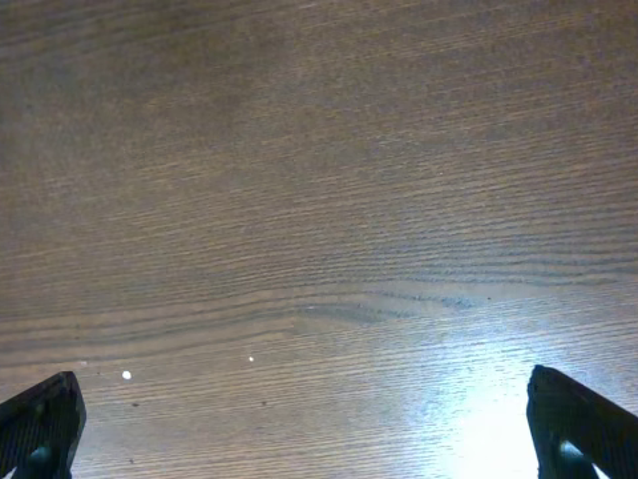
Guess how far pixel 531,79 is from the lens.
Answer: About 8.9in.
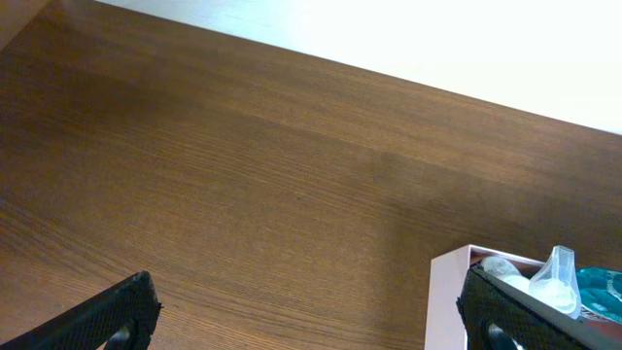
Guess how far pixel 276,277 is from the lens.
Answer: About 15.2in.
